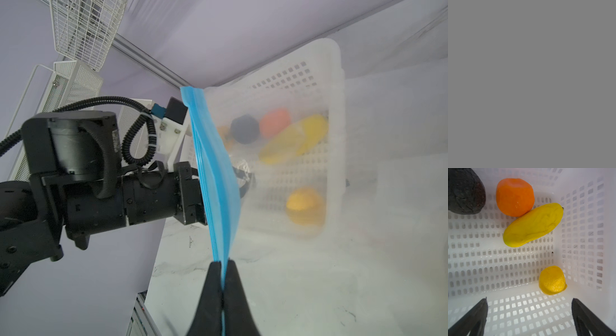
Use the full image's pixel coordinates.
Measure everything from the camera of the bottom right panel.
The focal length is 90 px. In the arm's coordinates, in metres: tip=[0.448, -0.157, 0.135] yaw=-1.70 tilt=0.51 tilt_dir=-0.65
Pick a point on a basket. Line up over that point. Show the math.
Basket: at (588, 240)
Where the gripper would land: (515, 274)
Offset right in the image ≈ 0.115 m
Offset up in the image ≈ 0.065 m
Image right, in the arm's axes = (cos(yaw), sin(yaw)) = (cos(-1.70), sin(-1.70)) = (-0.129, -0.992)
Image up, in the arm's axes = (-sin(yaw), cos(yaw)) = (0.992, -0.129)
Move = offset right · image right + offset up · image up = 0.115 · (-0.129, -0.992) + 0.065 · (0.992, -0.129) = (0.050, -0.122) m
Target = tip + move = (0.448, -0.157) + (0.050, -0.122) = (0.498, -0.279) m
Length of the move = √(0.050² + (-0.122)²) = 0.132 m
Lined up already (within 0.02 m)? 0.132 ≥ 0.02, so no
